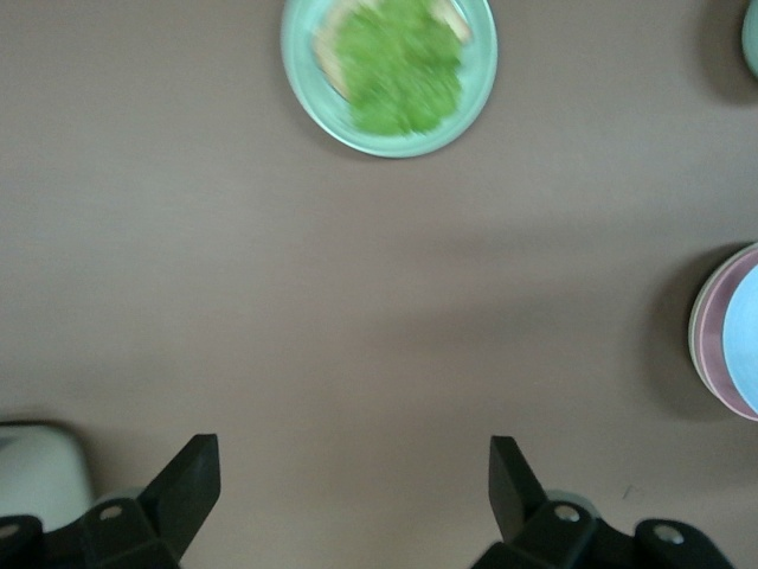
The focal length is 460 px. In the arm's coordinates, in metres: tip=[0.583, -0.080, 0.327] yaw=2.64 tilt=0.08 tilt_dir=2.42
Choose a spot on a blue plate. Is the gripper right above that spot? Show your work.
Blue plate: pixel (320, 100)
Where the gripper would land: (350, 316)
Offset right in the picture ≈ -0.023 m
Offset up in the picture ≈ 0.218 m
Picture right, in the arm's axes = (cos(yaw), sin(yaw)) = (cos(2.64), sin(2.64)) = (-0.877, 0.481)
Picture up, in the arm's axes = (-sin(yaw), cos(yaw)) = (-0.481, -0.877)
Move = offset right × picture right + offset up × picture up = -0.023 × (-0.877, 0.481) + 0.218 × (-0.481, -0.877) = (-0.085, -0.202) m
Target = tip + move = (0.583, -0.080) + (-0.085, -0.202) = (0.498, -0.282) m
Length of the move = √((-0.085)² + (-0.202)²) = 0.219 m
Lined up (within 0.02 m)? 0.219 ≥ 0.02, so no
